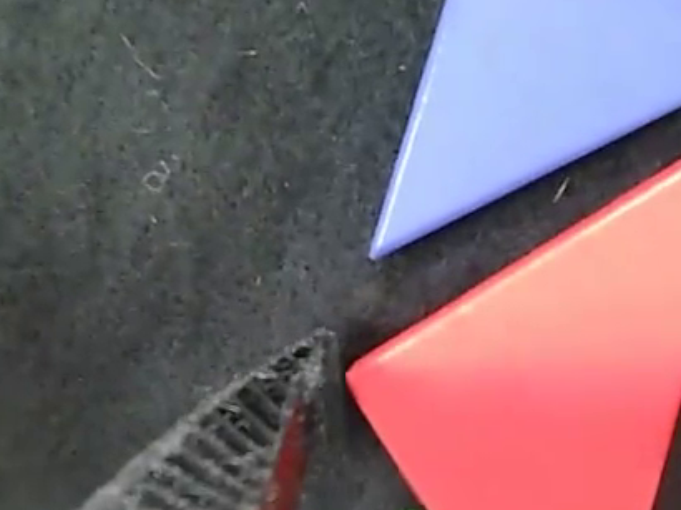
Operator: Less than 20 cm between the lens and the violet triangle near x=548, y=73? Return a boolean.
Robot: true
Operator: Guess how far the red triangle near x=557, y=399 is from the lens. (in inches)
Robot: 4.7 in
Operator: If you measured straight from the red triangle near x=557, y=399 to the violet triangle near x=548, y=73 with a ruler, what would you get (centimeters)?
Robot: 5.2 cm
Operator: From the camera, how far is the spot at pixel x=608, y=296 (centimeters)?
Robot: 11.6 cm
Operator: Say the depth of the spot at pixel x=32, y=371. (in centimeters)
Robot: 15.0 cm
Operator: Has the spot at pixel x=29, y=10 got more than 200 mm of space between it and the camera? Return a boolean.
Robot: false
